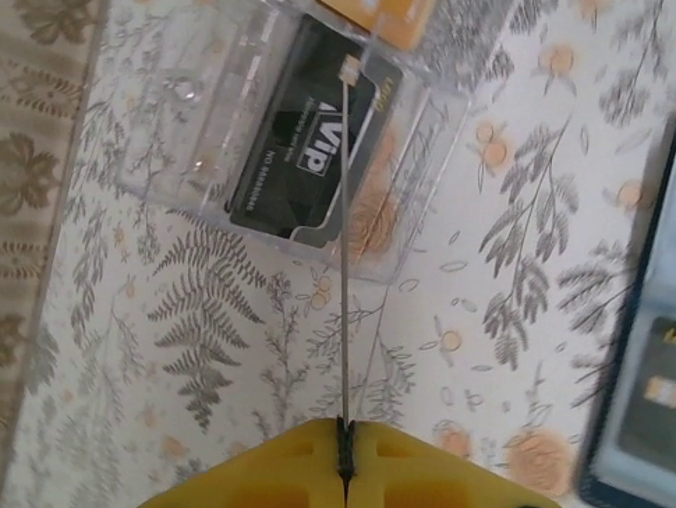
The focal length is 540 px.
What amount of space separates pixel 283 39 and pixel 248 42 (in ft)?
0.064

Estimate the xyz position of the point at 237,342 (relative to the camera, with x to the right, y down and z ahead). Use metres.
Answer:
(-0.060, 0.053, 0.326)

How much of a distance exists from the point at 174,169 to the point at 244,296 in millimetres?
107

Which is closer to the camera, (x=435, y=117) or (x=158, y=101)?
(x=435, y=117)

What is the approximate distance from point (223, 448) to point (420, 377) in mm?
138

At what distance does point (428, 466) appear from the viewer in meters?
0.073

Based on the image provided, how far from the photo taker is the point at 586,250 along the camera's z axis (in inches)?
8.96

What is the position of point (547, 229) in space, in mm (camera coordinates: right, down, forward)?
(91, -11, 237)

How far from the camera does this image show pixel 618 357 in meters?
0.213

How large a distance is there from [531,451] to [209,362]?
0.194 meters

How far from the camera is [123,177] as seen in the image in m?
0.396

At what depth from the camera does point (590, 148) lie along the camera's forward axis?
0.230 metres

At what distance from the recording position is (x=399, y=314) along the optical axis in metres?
0.271

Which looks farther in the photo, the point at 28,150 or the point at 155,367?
the point at 28,150

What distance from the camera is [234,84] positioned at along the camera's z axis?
0.235 metres

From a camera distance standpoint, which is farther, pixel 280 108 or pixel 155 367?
pixel 155 367

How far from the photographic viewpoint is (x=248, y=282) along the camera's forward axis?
1.064ft
